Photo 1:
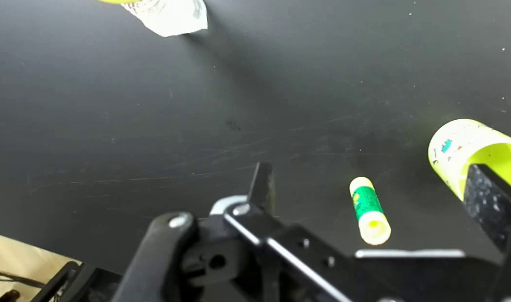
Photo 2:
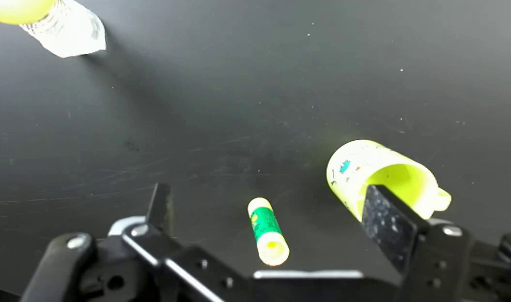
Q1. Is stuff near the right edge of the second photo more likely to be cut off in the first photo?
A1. Yes.

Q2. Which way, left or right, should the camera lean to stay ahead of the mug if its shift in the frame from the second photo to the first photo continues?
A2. Right.

